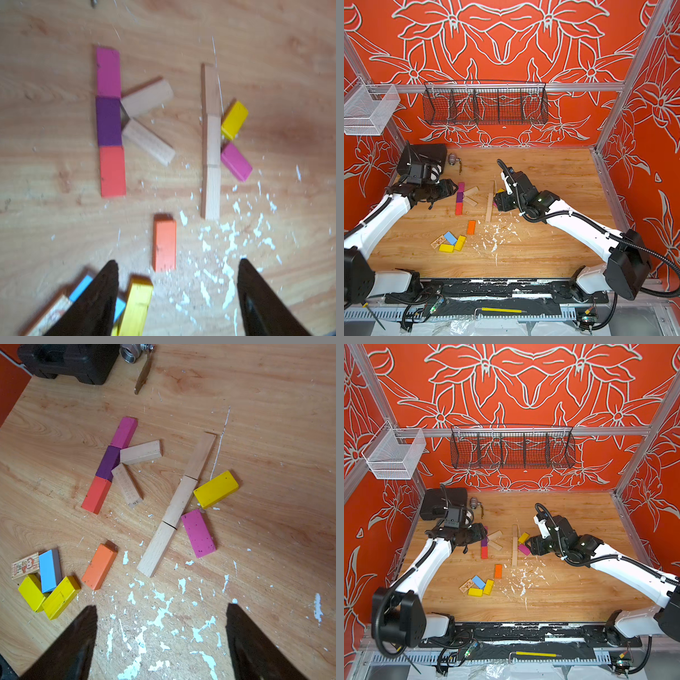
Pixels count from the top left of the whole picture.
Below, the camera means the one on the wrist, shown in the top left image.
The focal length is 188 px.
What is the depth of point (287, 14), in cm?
39.8
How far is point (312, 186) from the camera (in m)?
0.382
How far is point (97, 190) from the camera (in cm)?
24.3
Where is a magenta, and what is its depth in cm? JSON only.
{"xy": [108, 72], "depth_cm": 24.6}
